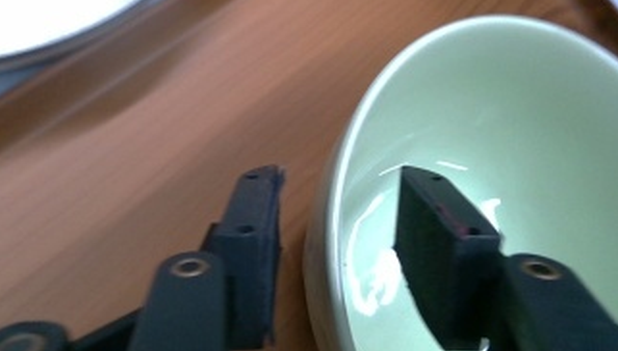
**I want to know how far the spot at pixel (126, 309) is from the camera. Measure in cm. Roughly is fine. Digits only.**
12

**Measure the straight-line distance from the spot at pixel (97, 272) to the spot at pixel (22, 27). Measure in cm. Roughly is fine. Digits only.**
7

**How far back from the lens is the spot at pixel (22, 27)? Measure in cm. Roughly is fine. Digits only.**
12

**depth of the spot at pixel (97, 272)
Measure in cm. Roughly is fine. Digits only.**
12

**Is the spot at pixel (318, 103) nearer to the camera than the spot at pixel (4, 317), or the other way round?**
spot at pixel (4, 317)

